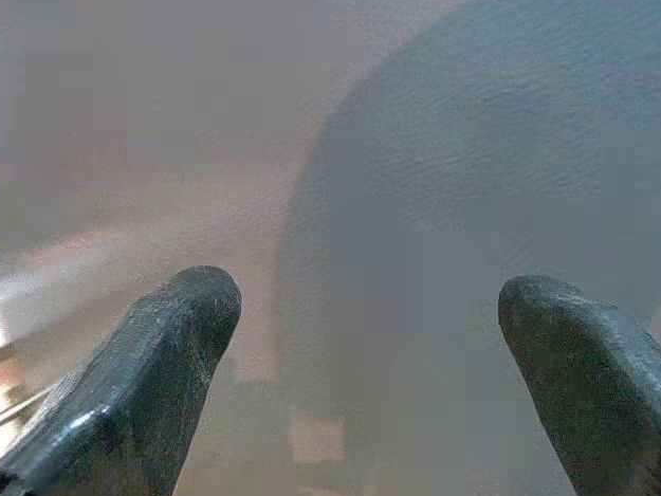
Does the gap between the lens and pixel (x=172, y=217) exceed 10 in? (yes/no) No
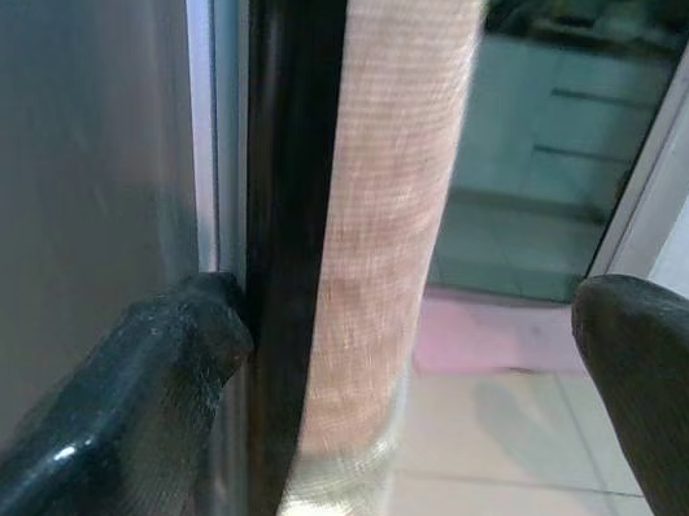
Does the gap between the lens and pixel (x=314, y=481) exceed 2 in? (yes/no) Yes
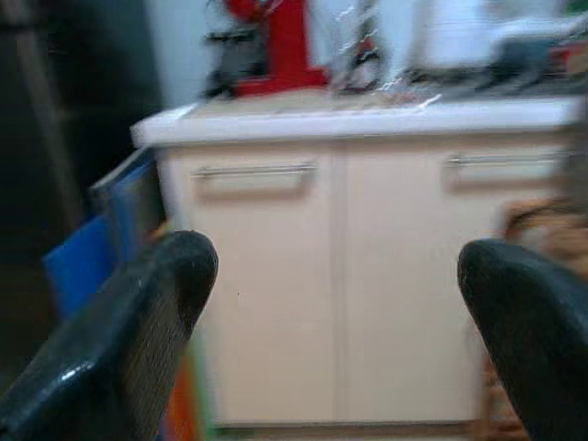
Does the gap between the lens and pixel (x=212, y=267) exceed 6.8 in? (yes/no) No
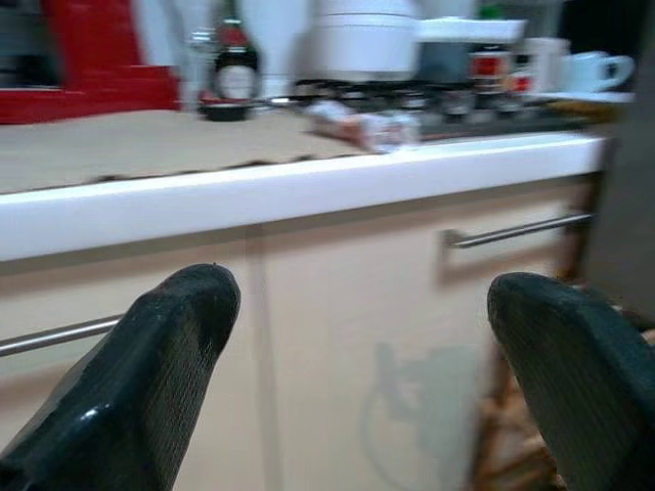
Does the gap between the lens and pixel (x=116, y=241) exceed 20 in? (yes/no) No
